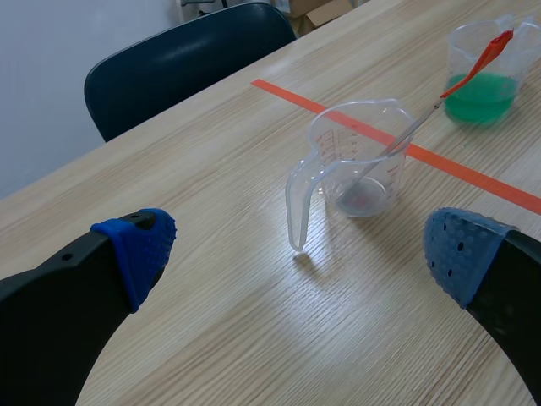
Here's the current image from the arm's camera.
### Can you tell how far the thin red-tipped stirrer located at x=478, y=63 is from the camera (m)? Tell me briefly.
0.188 m from the camera.

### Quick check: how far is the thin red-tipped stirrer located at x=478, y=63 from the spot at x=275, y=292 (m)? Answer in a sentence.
They're about 0.222 m apart.

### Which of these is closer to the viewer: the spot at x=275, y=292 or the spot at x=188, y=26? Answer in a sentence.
The spot at x=275, y=292 is in front.

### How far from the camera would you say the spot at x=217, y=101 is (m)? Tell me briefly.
About 0.555 m.

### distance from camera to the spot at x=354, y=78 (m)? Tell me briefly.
0.520 m or so.

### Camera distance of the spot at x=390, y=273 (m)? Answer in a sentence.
It's about 0.284 m away.

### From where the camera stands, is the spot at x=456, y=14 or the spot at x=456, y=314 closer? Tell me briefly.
the spot at x=456, y=314

